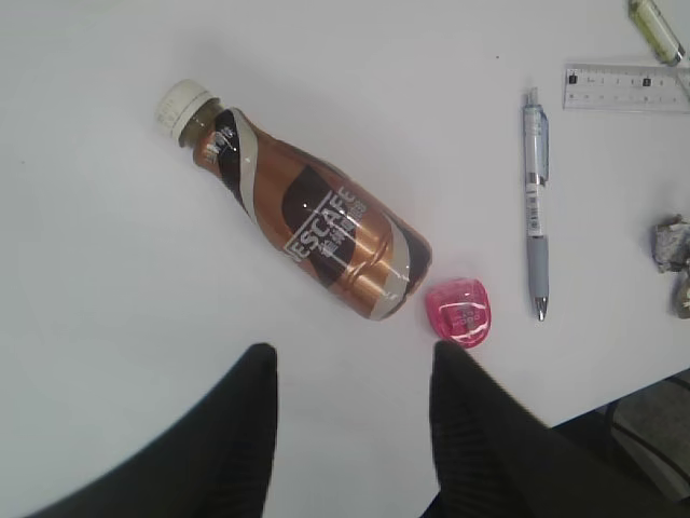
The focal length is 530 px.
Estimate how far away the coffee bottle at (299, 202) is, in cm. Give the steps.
Real span ≈ 16.4 cm
Endpoints: (165, 95), (411, 291)
Span in pixels = √((411 - 165)² + (291 - 95)²) = 315 px
Distance from the camera = focal length · real span / span in pixels = 530 · 16.4 / 315 = 27.6 cm
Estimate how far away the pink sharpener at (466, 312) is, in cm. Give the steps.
Real span ≈ 3.8 cm
Endpoints: (429, 320), (490, 308)
Span in pixels = √((490 - 429)² + (320 - 308)²) = 62 px
Distance from the camera = focal length · real span / span in pixels = 530 · 3.8 / 62 = 32.5 cm
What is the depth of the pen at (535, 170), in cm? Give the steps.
Real span ≈ 14.1 cm
Endpoints: (535, 89), (535, 308)
Span in pixels = 308 - 89 = 219 px
Distance from the camera = focal length · real span / span in pixels = 530 · 14.1 / 219 = 34.1 cm
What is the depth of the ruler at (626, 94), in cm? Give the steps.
Real span ≈ 2.9 cm
Endpoints: (626, 111), (628, 66)
Span in pixels = √((628 - 626)² + (111 - 66)²) = 45 px
Distance from the camera = focal length · real span / span in pixels = 530 · 2.9 / 45 = 34.2 cm
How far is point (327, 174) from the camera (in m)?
0.28
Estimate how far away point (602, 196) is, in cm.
35.6
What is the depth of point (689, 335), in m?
0.37
